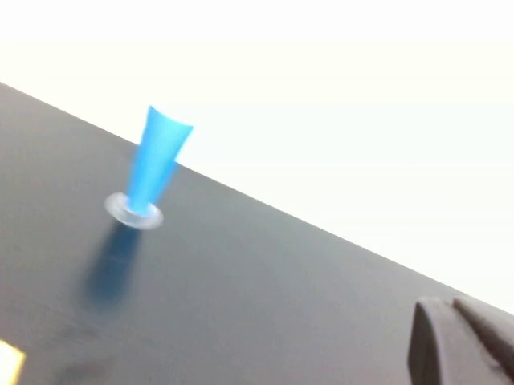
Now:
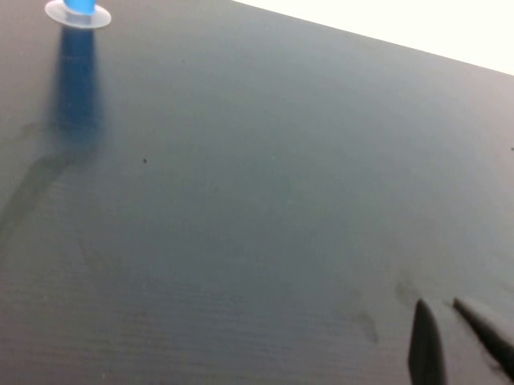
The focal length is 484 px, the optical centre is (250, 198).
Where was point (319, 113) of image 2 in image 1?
[314, 337]
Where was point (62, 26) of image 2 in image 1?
[117, 223]
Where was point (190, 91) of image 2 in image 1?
[207, 301]
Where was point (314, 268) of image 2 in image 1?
out of view
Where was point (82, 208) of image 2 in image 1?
out of view
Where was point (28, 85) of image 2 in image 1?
[78, 285]
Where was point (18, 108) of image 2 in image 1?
[64, 310]
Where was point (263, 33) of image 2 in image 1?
[283, 241]
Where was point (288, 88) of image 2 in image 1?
[292, 306]
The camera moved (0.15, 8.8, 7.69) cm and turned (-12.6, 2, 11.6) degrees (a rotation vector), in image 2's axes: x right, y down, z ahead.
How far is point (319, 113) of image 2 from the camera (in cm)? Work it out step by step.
In image 1: (314, 337)
Lens distortion: small
Corrected for the turn = (314, 337) rotated by (12.6, -2, -11.6) degrees = (310, 214)
Shift in y = 214 - 113 = 101 px
Pixels from centre = 214 - 198 = 16 px
Depth = (focal length × move down - pixels from centre × move ahead) / shift = (484 × 8.8 - 16 × 7.69) / 101 = (4259.2 - 123.04) / 101 = 4136.16 / 101 = 41.0 cm
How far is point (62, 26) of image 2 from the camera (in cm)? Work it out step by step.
In image 1: (117, 223)
Lens distortion: small
Corrected for the turn = (117, 223) rotated by (12.6, -2, -11.6) degrees = (95, 145)
Shift in y = 145 - 26 = 119 px
Pixels from centre = 145 - 198 = -53 px
Depth = (focal length × move down - pixels from centre × move ahead) / shift = (484 × 8.8 - (-53) × 7.69) / 119 = (4259.2 - (-407.57)) / 119 = 4666.77 / 119 = 39.2 cm
